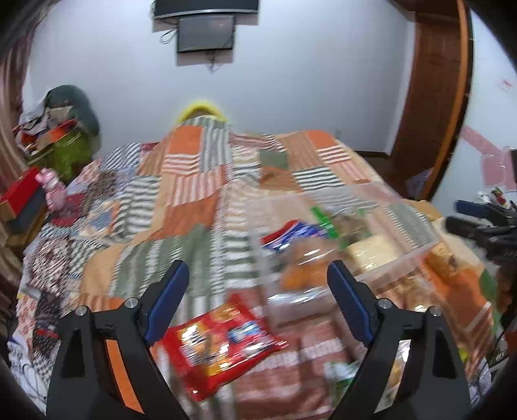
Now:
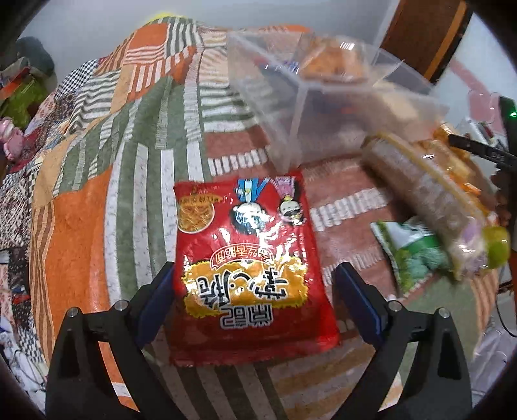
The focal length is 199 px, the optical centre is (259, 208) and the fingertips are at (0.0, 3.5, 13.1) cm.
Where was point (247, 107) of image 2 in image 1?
[257, 265]
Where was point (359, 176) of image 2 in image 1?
[327, 329]
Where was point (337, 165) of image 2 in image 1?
[312, 322]
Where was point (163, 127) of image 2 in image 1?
[196, 276]
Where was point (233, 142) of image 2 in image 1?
[245, 298]
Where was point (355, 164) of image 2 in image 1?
[326, 320]
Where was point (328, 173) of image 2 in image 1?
[304, 329]
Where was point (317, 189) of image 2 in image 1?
[294, 339]
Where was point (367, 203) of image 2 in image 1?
[328, 349]
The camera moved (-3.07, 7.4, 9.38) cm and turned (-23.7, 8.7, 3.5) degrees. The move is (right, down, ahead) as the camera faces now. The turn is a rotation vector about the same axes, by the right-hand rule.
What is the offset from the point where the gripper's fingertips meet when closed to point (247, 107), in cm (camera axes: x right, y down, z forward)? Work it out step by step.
Same point in image 1: (257, 265)
Lens distortion: too large to triangulate
Estimated depth ≈ 19.5 cm
Right of the camera ≈ -1.3 cm
Down from the camera ≈ -10.9 cm
From the fingertips = (right, down, depth) − fingertips = (-1.3, -10.9, 19.5) − (0.0, 3.5, 13.1) = (-1.3, -14.4, 6.4) cm
If I closed now, would that point be between the fingertips? no
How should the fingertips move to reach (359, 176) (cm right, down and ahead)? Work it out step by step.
Same point in image 1: (327, 329)
Lens distortion: too large to triangulate
Estimated depth ≈ 14.9 cm
Right of the camera ≈ 8.3 cm
Down from the camera ≈ -2.7 cm
From the fingertips = (right, down, depth) − fingertips = (8.3, -2.7, 14.9) − (0.0, 3.5, 13.1) = (8.3, -6.2, 1.8) cm
If I closed now, would that point be between the fingertips? no
